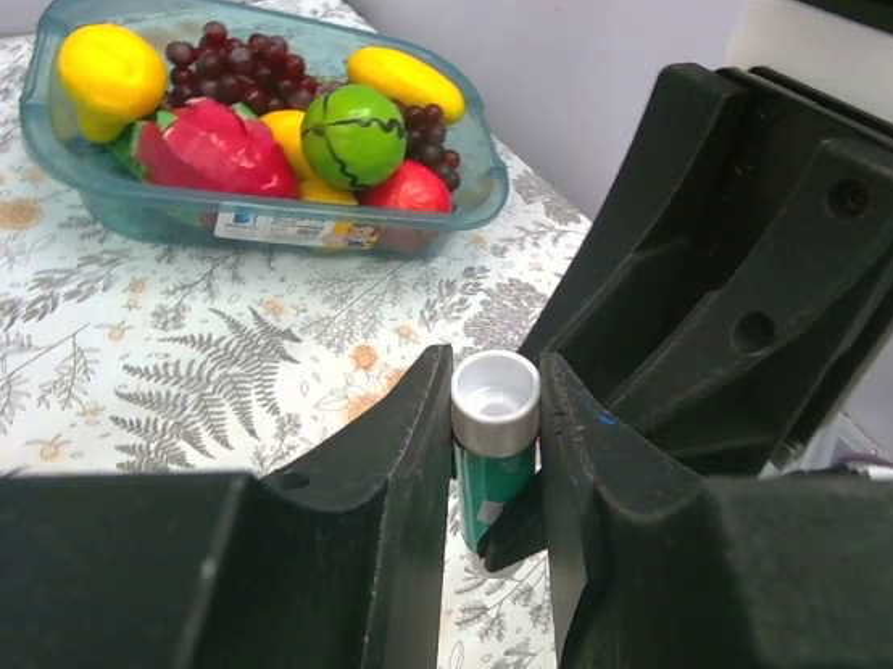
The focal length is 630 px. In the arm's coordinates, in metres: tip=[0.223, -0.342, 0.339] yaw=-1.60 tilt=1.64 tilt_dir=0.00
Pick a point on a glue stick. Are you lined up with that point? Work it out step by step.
Glue stick: at (494, 398)
Going straight down, the gripper lands at: (272, 665)
Offset right in the picture ≈ -0.003 m
Offset up in the picture ≈ -0.014 m (measured in the arm's xy plane; from this camera angle, the point appears above the landing spot)
Picture right, in the arm's axes = (cos(yaw), sin(yaw)) = (cos(-1.60), sin(-1.60)) = (-0.029, -1.000)
Picture up, in the arm's axes = (-sin(yaw), cos(yaw)) = (1.000, -0.029)
Move = offset right × picture right + offset up × picture up = -0.003 × (-0.029, -1.000) + (-0.014) × (1.000, -0.029) = (-0.014, 0.003) m
Goal = tip + move = (0.223, -0.342) + (-0.014, 0.003) = (0.209, -0.339) m
Length of the move = √((-0.014)² + 0.003²) = 0.014 m
Lined up (within 0.02 m)? 0.014 < 0.02, so yes
